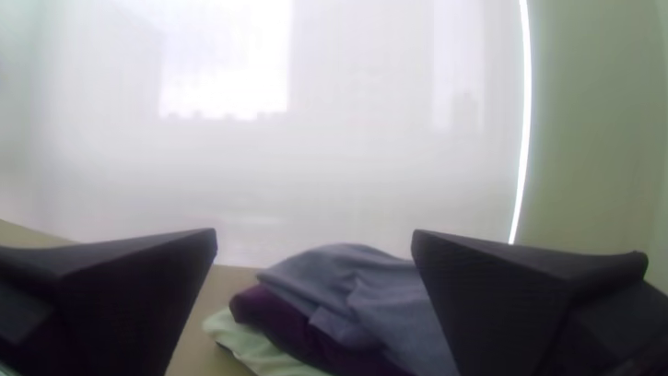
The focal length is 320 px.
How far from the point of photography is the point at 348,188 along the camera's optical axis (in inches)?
26.94

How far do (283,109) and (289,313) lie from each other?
0.456 m

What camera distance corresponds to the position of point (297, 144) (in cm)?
65.9

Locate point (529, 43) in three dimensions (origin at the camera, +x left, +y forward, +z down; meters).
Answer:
(-0.533, 0.666, -0.369)

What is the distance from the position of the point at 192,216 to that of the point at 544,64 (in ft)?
3.146

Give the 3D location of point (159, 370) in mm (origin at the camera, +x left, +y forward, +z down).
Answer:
(46, 66, 51)

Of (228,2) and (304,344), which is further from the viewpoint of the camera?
(228,2)

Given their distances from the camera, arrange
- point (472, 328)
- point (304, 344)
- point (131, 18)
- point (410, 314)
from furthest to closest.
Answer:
point (131, 18)
point (304, 344)
point (410, 314)
point (472, 328)

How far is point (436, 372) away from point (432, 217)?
1.761ft

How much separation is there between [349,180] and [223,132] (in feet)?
0.953

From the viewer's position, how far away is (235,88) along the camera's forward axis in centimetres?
62.7

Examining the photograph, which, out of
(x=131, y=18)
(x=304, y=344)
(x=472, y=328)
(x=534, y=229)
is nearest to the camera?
(x=472, y=328)

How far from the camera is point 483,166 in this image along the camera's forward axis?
708 millimetres

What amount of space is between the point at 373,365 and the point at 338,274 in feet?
0.372

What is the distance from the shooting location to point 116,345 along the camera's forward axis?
0.167 feet

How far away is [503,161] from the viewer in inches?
28.06

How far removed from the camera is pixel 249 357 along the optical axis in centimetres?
28.2

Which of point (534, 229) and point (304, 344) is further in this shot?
point (534, 229)

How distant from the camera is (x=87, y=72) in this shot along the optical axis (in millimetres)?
576

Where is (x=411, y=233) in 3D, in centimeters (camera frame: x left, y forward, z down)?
(-17.9, 71.5, 10.7)

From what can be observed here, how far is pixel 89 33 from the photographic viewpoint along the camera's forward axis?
0.557 metres

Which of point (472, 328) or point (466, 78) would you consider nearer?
point (472, 328)

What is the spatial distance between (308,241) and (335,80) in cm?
35.5
